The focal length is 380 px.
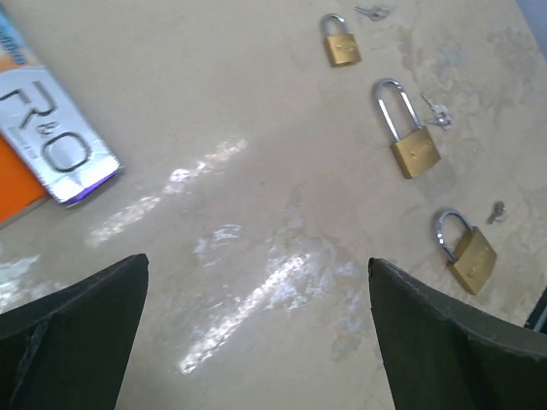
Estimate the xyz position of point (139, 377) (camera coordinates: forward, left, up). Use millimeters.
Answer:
(286, 101, -130)

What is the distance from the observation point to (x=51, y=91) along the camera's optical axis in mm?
247

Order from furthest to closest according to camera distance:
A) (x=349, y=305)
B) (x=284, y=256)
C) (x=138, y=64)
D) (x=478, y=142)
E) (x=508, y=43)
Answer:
(x=508, y=43) → (x=478, y=142) → (x=349, y=305) → (x=284, y=256) → (x=138, y=64)

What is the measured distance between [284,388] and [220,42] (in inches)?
12.62

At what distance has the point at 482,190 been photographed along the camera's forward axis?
493mm

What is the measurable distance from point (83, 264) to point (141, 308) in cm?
16.6

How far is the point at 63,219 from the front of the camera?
277 millimetres

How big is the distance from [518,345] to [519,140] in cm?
58.8

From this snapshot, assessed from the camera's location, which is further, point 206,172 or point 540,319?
point 540,319

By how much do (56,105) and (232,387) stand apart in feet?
0.826

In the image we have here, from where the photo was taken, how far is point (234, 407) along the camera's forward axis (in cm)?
31.4

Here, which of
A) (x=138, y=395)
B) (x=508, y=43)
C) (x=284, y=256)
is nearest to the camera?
(x=138, y=395)

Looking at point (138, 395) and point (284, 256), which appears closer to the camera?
point (138, 395)

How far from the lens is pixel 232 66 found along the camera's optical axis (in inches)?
13.94

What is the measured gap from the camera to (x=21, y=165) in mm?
247

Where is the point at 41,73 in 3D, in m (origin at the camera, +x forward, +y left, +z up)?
(0.245, 0.152, 0.086)

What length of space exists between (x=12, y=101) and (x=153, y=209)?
119 mm

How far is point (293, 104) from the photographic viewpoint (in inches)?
14.92

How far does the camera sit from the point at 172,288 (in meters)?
0.305

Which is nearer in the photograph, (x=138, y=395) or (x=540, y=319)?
(x=138, y=395)

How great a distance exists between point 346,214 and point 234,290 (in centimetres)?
14.1

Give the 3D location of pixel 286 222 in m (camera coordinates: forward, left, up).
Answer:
(0.358, -0.012, -0.016)

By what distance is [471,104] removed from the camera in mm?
507
